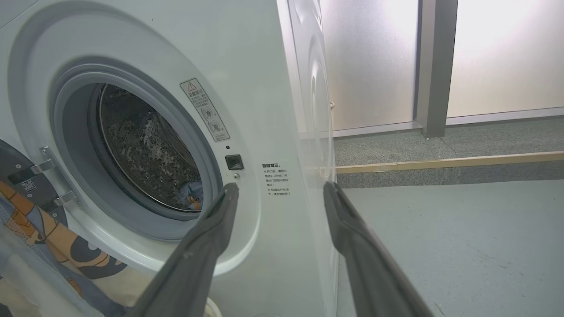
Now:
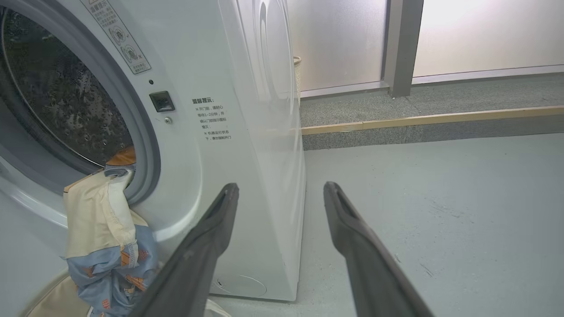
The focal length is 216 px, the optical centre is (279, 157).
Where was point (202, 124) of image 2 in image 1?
[267, 182]
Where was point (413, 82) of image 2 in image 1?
[447, 122]
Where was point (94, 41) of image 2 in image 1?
[187, 116]
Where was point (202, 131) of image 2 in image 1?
[266, 188]
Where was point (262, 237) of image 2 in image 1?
[308, 282]
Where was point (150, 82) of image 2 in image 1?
[227, 147]
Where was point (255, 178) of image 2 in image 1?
[307, 229]
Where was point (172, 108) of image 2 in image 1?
[241, 167]
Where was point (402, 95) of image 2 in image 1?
[436, 136]
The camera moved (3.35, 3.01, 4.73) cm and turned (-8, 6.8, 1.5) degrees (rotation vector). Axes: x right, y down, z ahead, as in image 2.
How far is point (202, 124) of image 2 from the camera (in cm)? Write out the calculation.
Same point in image 1: (267, 182)
Lens distortion: small
With the camera's turn undone = (267, 182) rotated by (8, -6.8, -1.5) degrees = (241, 152)
Parallax in x = 241 - 202 = 39 px
Pixels from centre = 241 - 279 = -38 px
Depth = (focal length · move right - pixels from centre · move ahead) / parallax = (216 · 3.35 - (-38) · 4.73) / 39 = (723.6 - (-179.74)) / 39 = 903.34 / 39 = 23.2 cm
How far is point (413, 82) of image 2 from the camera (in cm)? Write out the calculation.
Same point in image 1: (447, 122)
Lens distortion: small
With the camera's turn undone = (447, 122) rotated by (8, -6.8, -1.5) degrees = (412, 90)
Parallax in y = 90 - 82 = 8 px, too small to triangulate
Estimated depth ≈ 103.3 cm
